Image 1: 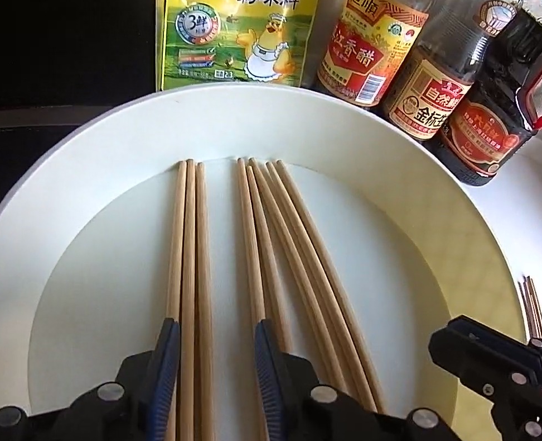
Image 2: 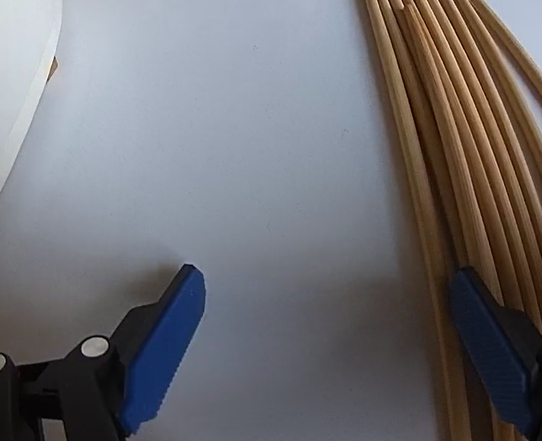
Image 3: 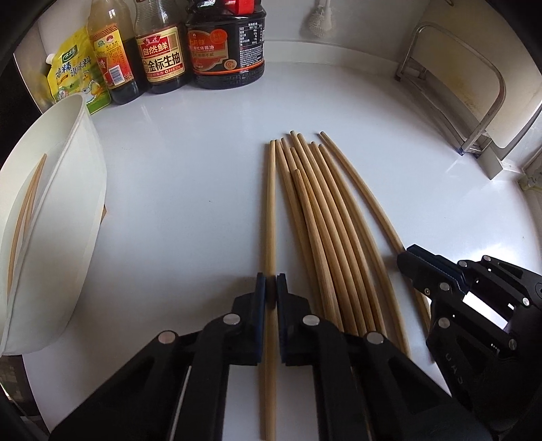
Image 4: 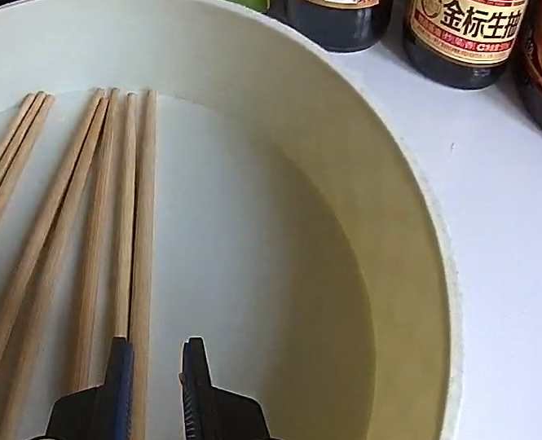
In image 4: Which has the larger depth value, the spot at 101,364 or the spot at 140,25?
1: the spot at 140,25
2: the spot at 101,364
1: the spot at 140,25
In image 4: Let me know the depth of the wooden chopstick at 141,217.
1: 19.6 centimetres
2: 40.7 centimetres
1: 19.6 centimetres
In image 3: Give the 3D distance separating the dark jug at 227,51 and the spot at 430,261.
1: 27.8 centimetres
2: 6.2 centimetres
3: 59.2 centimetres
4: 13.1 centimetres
1: 27.8 centimetres
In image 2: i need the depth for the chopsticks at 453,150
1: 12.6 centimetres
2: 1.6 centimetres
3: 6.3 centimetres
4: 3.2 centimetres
1: 12.6 centimetres
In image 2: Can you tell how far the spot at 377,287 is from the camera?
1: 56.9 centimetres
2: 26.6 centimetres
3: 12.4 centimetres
3: 12.4 centimetres
